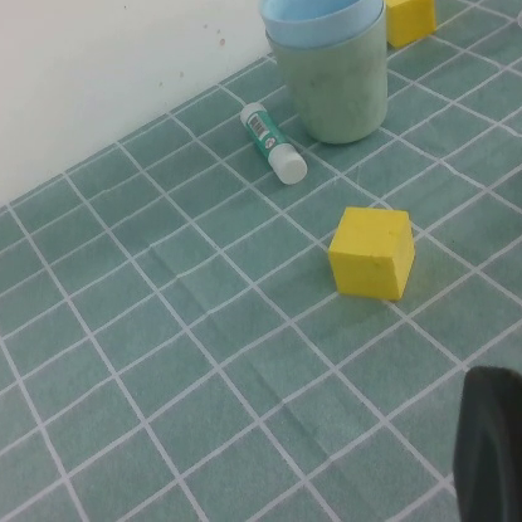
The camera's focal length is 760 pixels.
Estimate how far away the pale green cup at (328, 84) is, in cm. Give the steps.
Actual size ≈ 6.3 cm
Endpoints: (291, 93), (386, 71)
Size in pixels = √((386 - 291)² + (93 - 71)²) = 98 px
Depth = focal length × actual size / size in pixels = 760 × 6.3 / 98 = 48.9 cm
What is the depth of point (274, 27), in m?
0.468
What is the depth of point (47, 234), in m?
0.544
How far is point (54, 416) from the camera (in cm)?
42.2
